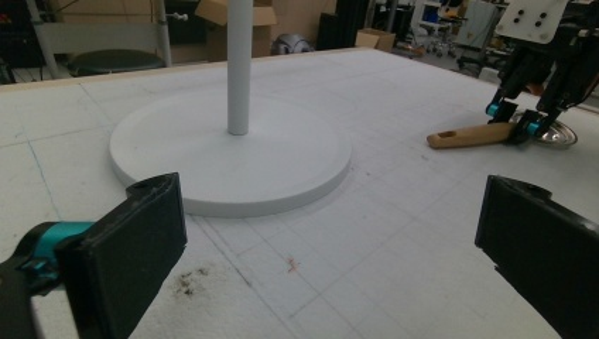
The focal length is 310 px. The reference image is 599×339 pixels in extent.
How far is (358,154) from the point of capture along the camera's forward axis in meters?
0.298

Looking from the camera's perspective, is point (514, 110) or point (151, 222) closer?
point (151, 222)

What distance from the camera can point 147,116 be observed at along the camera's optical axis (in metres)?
0.294

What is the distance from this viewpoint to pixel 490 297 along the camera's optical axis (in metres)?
0.173

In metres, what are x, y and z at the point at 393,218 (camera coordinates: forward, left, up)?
(0.222, -0.068, -0.035)

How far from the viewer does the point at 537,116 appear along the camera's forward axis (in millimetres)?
332

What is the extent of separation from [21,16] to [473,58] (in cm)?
396.9

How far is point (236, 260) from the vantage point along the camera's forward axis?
176 mm

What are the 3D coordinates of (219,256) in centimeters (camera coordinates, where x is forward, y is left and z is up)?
(17.7, 4.6, -5.0)

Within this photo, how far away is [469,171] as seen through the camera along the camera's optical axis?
0.967 ft

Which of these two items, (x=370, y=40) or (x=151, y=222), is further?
(x=370, y=40)

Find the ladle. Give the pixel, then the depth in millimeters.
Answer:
[469,134], 333 millimeters

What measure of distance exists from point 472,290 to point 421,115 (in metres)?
0.283

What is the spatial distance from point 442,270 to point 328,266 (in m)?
0.071

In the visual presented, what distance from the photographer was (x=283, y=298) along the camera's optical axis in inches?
6.22

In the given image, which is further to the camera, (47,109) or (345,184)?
(47,109)

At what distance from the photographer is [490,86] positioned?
591mm

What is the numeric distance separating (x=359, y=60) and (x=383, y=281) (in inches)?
23.04
